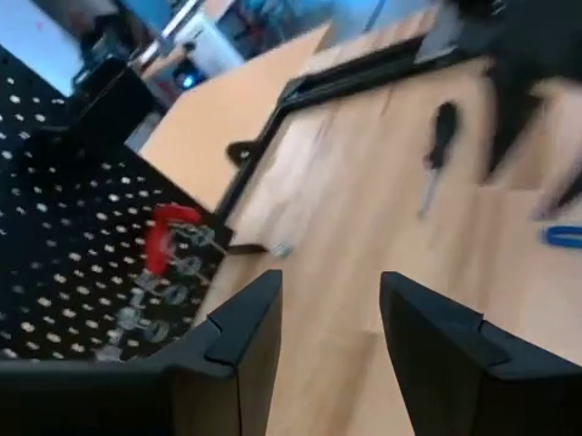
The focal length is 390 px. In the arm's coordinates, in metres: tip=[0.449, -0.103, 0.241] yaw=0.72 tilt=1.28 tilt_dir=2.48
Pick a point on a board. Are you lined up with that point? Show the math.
Board: at (3, 218)
Where the gripper would land if lowered straight down: below the picture
Gap right in the picture ≈ -0.312 m
Gap up in the picture ≈ 0.206 m
Picture right, in the arm's axes = (cos(yaw), sin(yaw)) = (cos(0.72), sin(0.72)) = (0.752, 0.659)
Picture up, in the arm's axes = (-sin(yaw), cos(yaw)) = (-0.659, 0.752)
Move = gap right · picture right + gap up · picture up = -0.312 · (0.752, 0.659) + 0.206 · (-0.659, 0.752) = (-0.370, -0.051) m
New position = tip + move = (0.449, -0.103) + (-0.370, -0.051) = (0.079, -0.154) m
Distance to move = √((-0.370)² + (-0.051)²) = 0.373 m
Lined up (within 0.02 m)? 0.373 ≥ 0.02, so no
